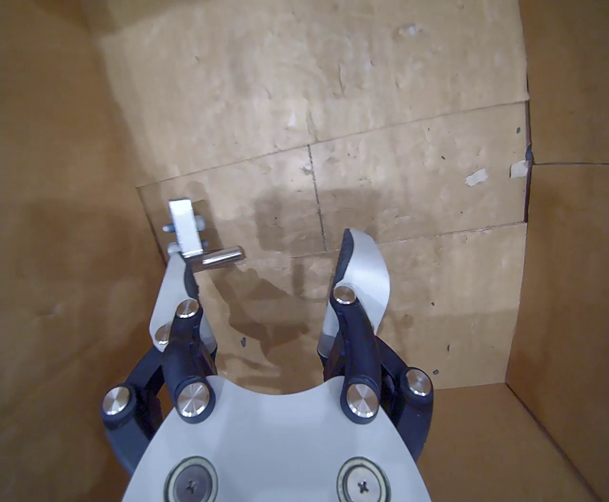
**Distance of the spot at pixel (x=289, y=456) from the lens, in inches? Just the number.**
2.6

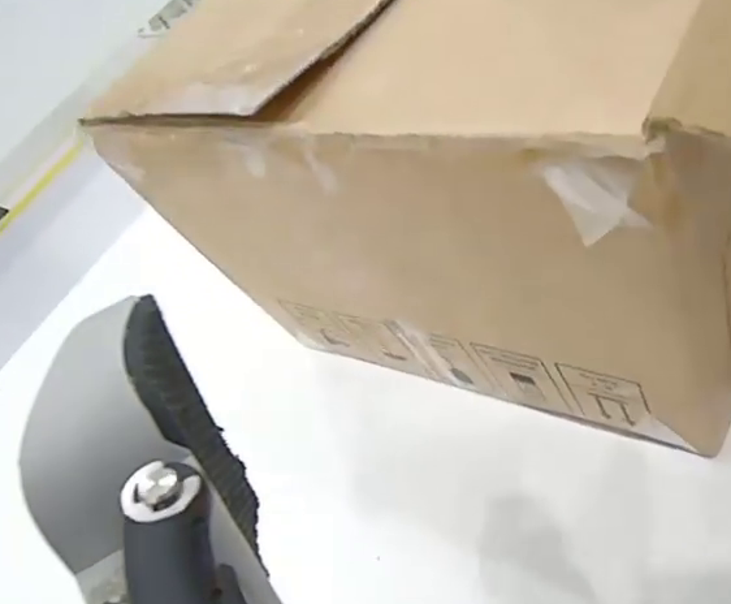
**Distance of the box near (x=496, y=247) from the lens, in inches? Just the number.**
7.1

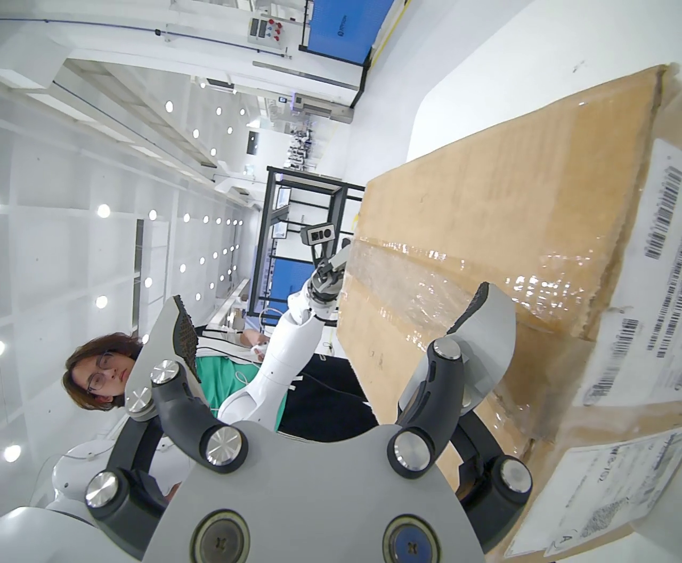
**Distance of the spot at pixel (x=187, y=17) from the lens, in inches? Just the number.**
114.9

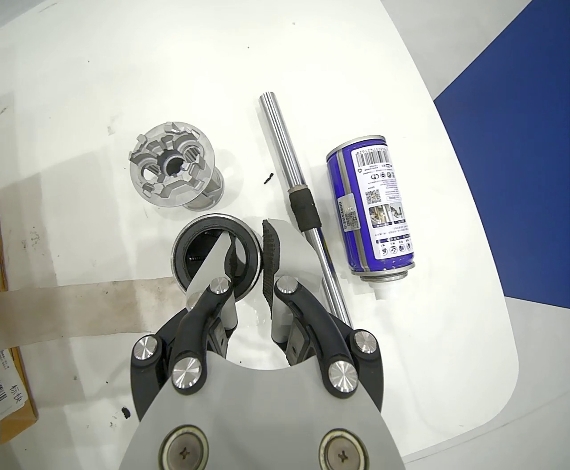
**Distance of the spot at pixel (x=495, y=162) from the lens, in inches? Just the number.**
18.7

